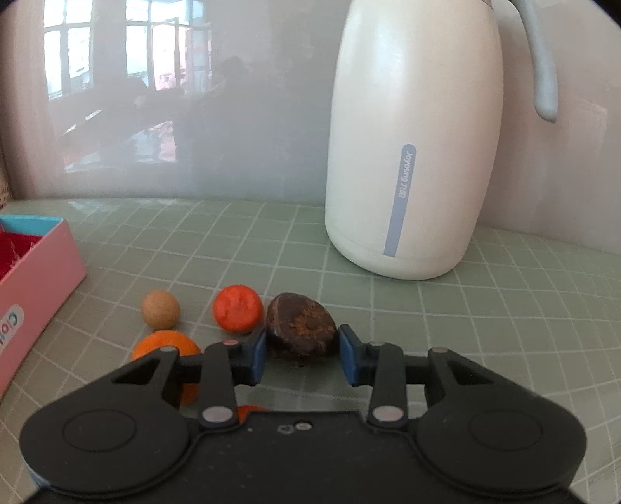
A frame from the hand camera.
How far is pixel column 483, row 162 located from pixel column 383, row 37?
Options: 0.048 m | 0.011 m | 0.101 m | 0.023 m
0.101 m
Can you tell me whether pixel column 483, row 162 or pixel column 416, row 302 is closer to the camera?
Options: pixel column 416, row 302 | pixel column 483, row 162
pixel column 483, row 162
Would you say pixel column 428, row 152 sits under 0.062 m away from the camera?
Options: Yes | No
No
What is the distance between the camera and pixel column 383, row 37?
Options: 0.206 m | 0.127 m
0.127 m
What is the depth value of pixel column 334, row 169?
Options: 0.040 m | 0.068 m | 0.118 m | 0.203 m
0.203 m
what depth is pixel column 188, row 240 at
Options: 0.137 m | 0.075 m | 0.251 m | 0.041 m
0.251 m
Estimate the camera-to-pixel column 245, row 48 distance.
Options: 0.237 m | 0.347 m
0.237 m
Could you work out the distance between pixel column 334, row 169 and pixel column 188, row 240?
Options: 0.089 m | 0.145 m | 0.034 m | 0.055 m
0.145 m
